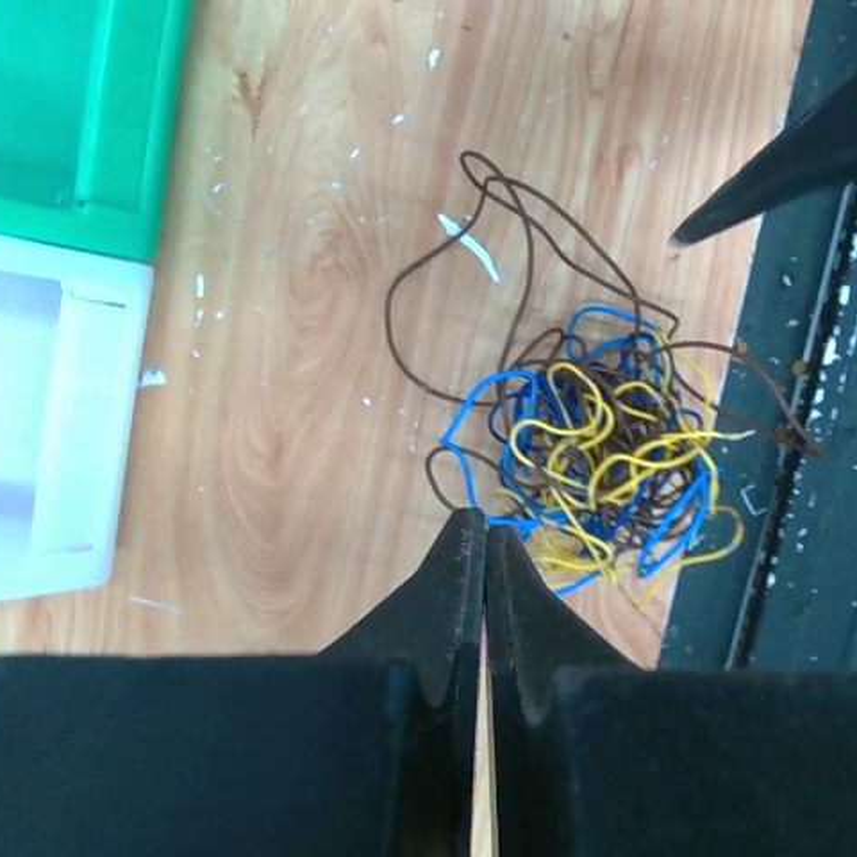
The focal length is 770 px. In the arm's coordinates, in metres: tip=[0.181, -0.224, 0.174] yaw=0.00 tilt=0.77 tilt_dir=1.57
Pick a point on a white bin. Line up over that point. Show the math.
White bin: pixel (84, 429)
Where the gripper would land: (489, 440)
Gap right in the image ≈ -0.142 m
Gap up in the image ≈ 0.006 m
Image right, in the arm's axes = (cos(yaw), sin(yaw)) = (cos(0.00), sin(0.00)) = (1.000, 0.000)
Image up, in the arm's axes = (-sin(yaw), cos(yaw)) = (0.000, 1.000)
Move = gap right * image right + gap up * image up = -0.142 * (1.000, 0.000) + 0.006 * (0.000, 1.000) = (-0.142, 0.006) m
Goal = tip + move = (0.181, -0.224) + (-0.142, 0.006) = (0.039, -0.218) m
Distance to move = sqrt((-0.142)^2 + 0.006^2) = 0.142 m
Lined up to begin with (within 0.02 m)? 0.142 >= 0.02, so no
